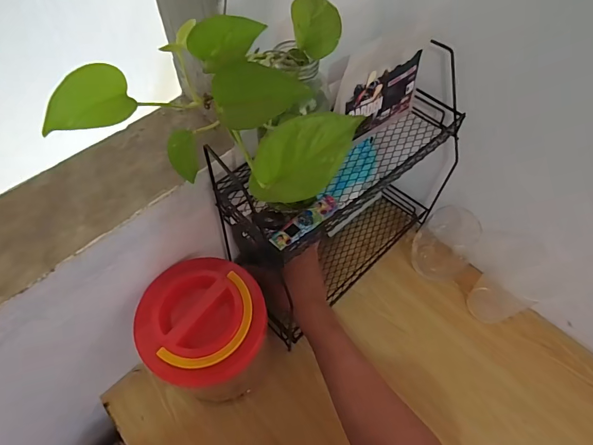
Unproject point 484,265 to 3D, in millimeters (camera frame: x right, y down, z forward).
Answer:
(290, 66, 587)

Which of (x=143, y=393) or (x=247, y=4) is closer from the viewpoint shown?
(x=247, y=4)

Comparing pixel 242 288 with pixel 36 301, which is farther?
pixel 242 288

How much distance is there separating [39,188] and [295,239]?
26.4 centimetres

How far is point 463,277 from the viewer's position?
61.0 centimetres

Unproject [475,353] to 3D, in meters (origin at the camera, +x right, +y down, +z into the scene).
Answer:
(0.258, 0.188, 0.546)

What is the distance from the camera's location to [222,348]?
1.274ft

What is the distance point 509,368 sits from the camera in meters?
0.537

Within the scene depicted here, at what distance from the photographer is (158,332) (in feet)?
1.267

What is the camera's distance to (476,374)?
529mm

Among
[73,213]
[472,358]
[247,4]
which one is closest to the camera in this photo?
[247,4]

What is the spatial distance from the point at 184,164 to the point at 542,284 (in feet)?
1.720

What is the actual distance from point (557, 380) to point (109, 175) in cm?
63.4

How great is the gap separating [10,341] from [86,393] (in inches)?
7.99

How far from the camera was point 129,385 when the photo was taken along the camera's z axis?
520mm

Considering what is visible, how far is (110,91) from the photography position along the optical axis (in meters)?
0.218

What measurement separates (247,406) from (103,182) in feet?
1.141

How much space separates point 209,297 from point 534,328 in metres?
0.478

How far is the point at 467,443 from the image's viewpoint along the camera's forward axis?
48.5 centimetres

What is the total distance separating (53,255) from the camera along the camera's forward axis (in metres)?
0.324

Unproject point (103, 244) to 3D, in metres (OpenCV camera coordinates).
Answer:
(-0.179, 0.020, 0.341)

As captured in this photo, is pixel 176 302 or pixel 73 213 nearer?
pixel 73 213

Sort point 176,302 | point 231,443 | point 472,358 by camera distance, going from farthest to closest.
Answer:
point 472,358 > point 231,443 > point 176,302
